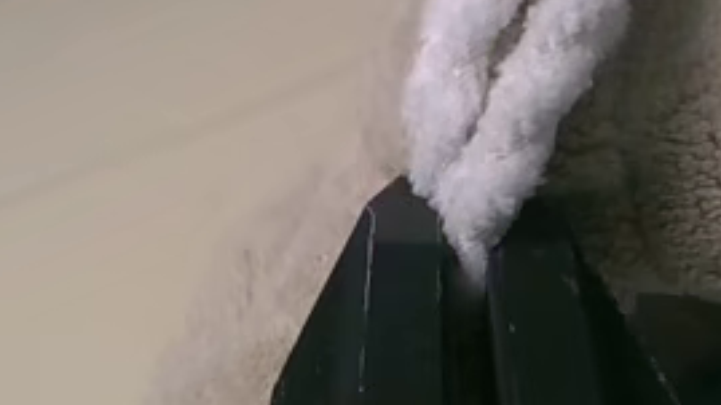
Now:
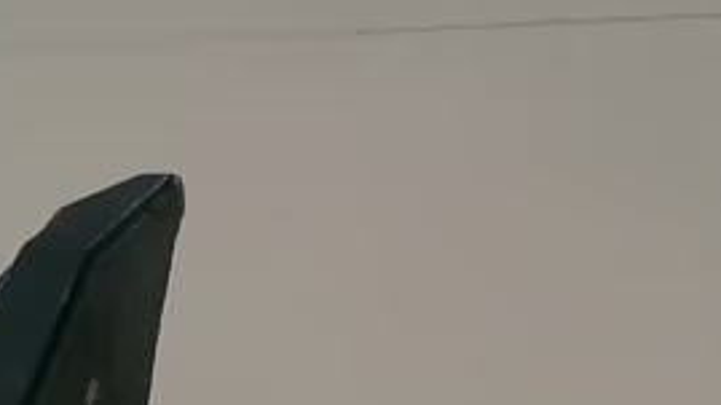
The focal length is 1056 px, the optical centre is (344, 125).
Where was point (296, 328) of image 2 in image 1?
out of view
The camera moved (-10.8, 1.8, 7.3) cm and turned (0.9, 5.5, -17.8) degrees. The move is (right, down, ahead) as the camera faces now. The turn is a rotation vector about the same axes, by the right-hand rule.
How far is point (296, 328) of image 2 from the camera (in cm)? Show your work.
In image 1: out of view, so can't triangulate
Estimated depth ~ 24.7 cm
